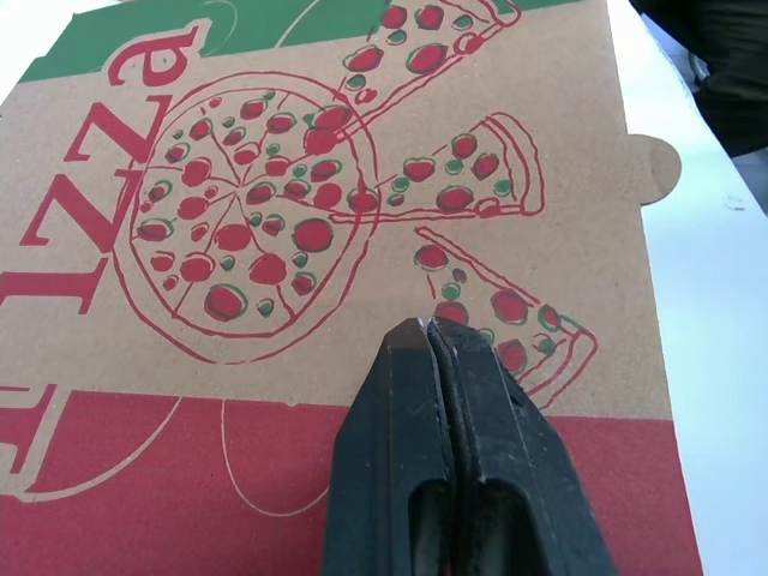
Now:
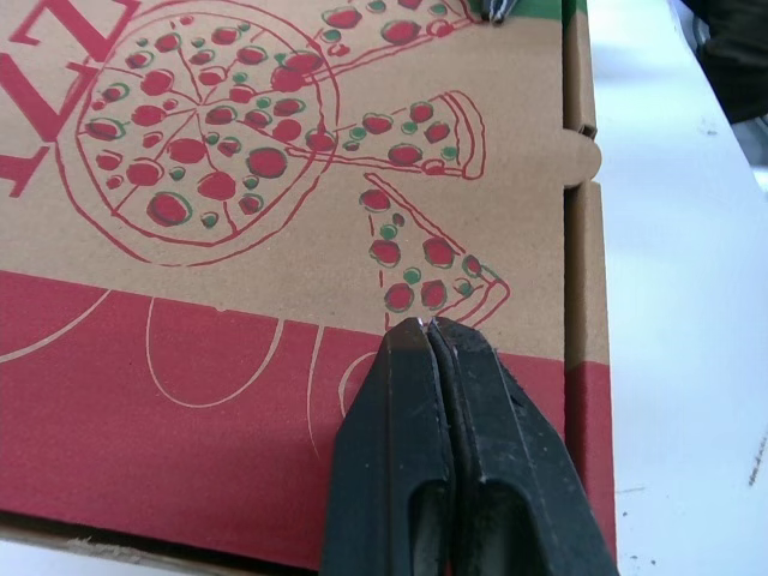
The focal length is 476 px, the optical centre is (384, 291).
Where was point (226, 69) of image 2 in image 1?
[258, 143]
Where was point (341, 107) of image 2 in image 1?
[378, 158]
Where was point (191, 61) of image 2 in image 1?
[224, 143]
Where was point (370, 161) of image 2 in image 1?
[418, 213]
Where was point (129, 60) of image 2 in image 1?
[168, 155]
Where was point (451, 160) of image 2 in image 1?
[506, 195]
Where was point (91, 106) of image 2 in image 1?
[140, 209]
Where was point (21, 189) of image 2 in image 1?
[87, 304]
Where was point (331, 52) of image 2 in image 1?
[359, 99]
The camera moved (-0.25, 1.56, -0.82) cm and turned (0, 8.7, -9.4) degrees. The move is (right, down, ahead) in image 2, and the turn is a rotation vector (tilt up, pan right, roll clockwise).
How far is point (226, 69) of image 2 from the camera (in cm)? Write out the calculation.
Same point in image 1: (258, 143)
Lens distortion: small
Corrected for the turn = (258, 143) rotated by (0, -8.7, 9.4) degrees = (205, 110)
Parallax in y = 110 − 69 = 41 px
Pixels from centre = 110 − 291 = -181 px
Depth = (focal length × move down − pixels from centre × move ahead) / parallax = (476 × 1.56 − (-181) × (-0.82)) / 41 = (742.56 − 148.42) / 41 = 594.14 / 41 = 14.5 cm
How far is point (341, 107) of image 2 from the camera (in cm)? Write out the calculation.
Same point in image 1: (378, 158)
Lens distortion: small
Corrected for the turn = (378, 158) rotated by (0, -8.7, 9.4) degrees = (328, 152)
Parallax in y = 152 − 107 = 45 px
Pixels from centre = 152 − 291 = -139 px
Depth = (focal length × move down − pixels from centre × move ahead) / parallax = (476 × 1.56 − (-139) × (-0.82)) / 45 = (742.56 − 113.98) / 45 = 628.58 / 45 = 14.0 cm
